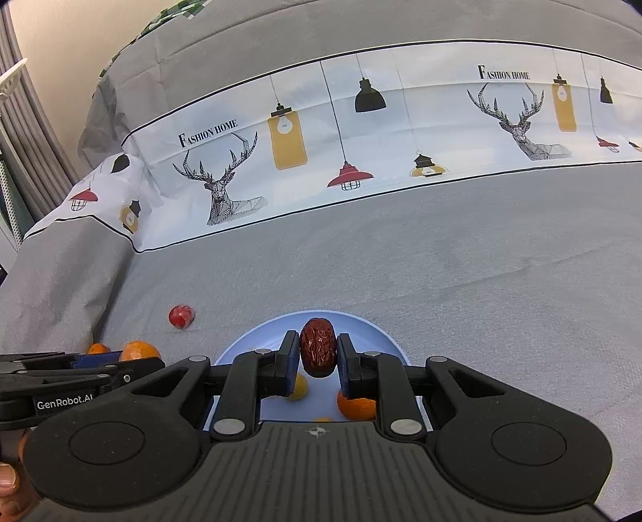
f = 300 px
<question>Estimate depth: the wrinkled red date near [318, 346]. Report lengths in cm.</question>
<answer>The depth is 13.4cm.</answer>
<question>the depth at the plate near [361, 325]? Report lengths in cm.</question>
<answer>It's 28.0cm away.</answer>
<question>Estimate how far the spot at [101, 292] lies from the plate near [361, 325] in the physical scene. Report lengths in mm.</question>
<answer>Just about 425mm.</answer>
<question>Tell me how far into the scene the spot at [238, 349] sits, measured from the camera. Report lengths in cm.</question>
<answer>It's about 29.8cm away.</answer>
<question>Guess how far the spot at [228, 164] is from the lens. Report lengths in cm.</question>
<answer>Approximately 57.0cm.</answer>
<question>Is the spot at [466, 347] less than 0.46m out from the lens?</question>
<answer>yes</answer>
